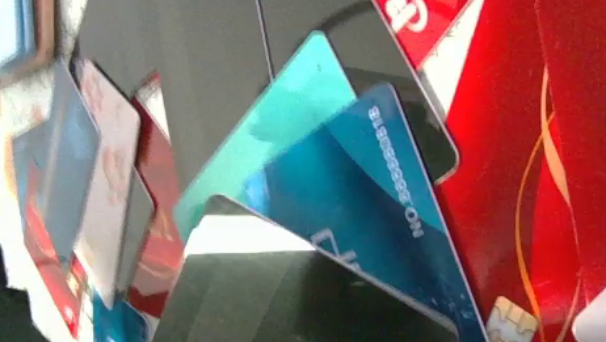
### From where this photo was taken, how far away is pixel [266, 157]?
Approx. 0.144 m.

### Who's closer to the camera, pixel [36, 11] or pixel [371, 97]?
Pixel [371, 97].

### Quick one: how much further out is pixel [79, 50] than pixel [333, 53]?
Approx. 0.121 m.

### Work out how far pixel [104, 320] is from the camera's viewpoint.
Approx. 0.240 m.

